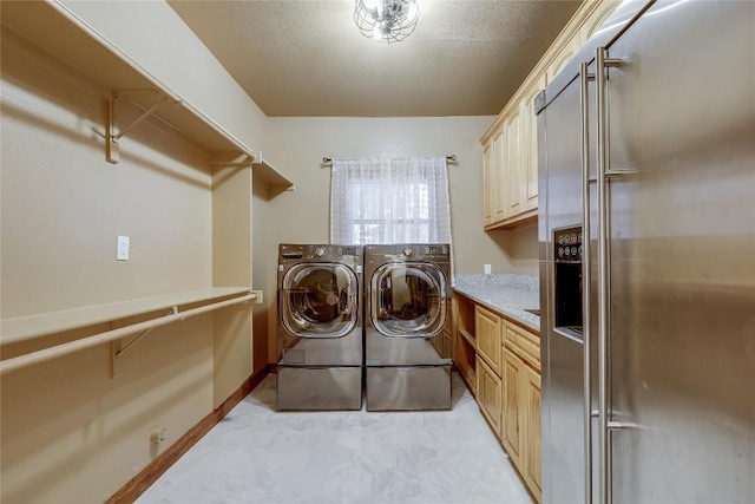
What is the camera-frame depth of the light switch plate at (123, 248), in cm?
149.4
